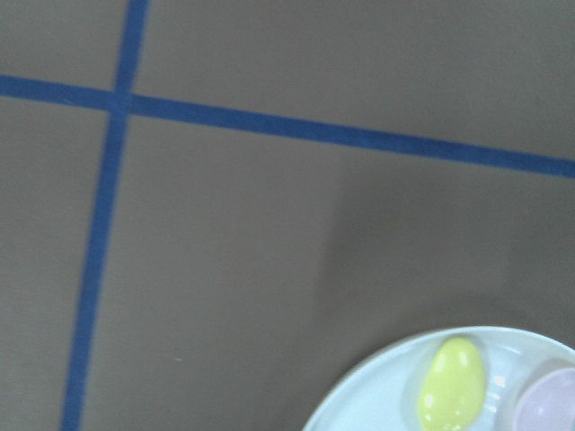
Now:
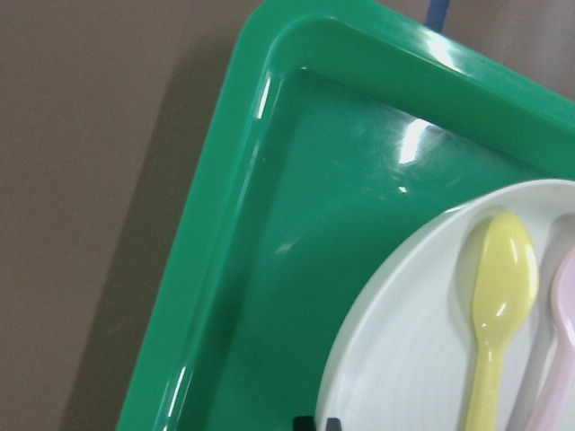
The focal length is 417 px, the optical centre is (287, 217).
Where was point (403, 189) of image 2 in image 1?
out of view
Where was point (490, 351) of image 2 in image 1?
out of view
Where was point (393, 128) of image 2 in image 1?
out of view
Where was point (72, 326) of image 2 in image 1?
out of view
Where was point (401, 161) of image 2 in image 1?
out of view
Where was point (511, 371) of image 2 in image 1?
out of view
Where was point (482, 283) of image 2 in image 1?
out of view
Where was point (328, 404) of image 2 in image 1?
out of view
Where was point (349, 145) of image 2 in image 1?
out of view
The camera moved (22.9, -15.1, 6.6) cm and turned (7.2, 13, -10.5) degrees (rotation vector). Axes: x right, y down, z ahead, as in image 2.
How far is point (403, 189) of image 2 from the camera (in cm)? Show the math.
In image 1: out of view, so can't triangulate
Depth ~ 20.1 cm
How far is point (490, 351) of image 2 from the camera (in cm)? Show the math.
In image 1: out of view, so can't triangulate
Depth ~ 18.4 cm
